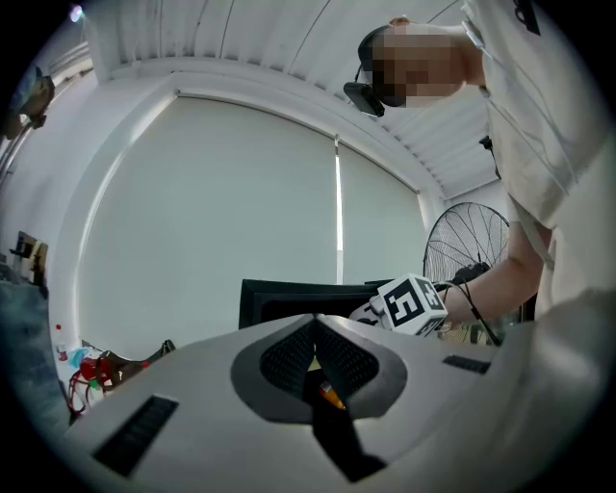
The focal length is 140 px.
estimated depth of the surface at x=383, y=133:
140.4 centimetres
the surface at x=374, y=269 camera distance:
119.8 centimetres
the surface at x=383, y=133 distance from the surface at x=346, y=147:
58.2 centimetres
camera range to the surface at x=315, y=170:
113.4 centimetres
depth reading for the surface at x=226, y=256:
73.7 centimetres
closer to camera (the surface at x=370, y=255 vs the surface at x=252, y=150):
The surface at x=252, y=150
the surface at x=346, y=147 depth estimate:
140.1 centimetres
